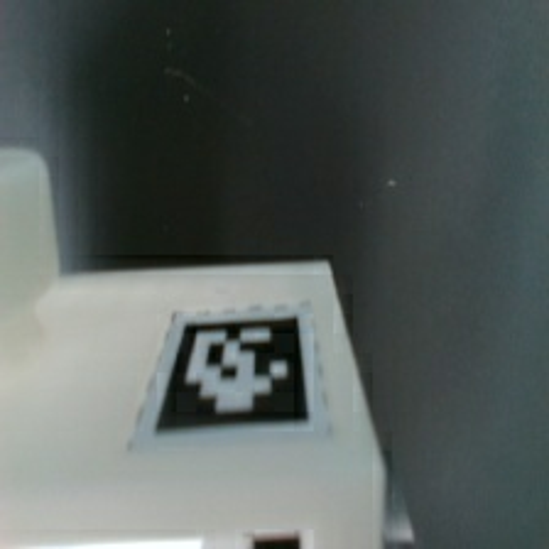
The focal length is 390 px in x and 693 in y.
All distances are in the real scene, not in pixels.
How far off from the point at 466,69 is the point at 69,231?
0.410 ft

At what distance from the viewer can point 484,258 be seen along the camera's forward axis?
0.129m

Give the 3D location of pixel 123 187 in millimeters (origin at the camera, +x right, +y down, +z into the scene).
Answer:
(-47, -14, 119)

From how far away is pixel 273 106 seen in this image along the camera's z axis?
11.7 centimetres

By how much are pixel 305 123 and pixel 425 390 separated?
6.8cm

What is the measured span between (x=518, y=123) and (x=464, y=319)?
0.039m

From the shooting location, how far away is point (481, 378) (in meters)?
0.137

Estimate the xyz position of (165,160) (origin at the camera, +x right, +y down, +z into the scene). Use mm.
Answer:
(-34, -19, 118)

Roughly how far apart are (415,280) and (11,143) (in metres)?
0.128

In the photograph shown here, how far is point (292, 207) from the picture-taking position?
123 mm

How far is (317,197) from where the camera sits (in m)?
0.123

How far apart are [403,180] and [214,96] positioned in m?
0.061

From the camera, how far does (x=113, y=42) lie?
11.2 cm

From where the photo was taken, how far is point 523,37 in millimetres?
117

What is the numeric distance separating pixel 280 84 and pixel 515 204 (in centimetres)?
7.9

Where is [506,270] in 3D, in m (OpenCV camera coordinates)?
(0.076, 0.000, 0.130)

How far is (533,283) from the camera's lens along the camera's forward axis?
131mm

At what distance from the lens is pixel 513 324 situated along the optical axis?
134 mm
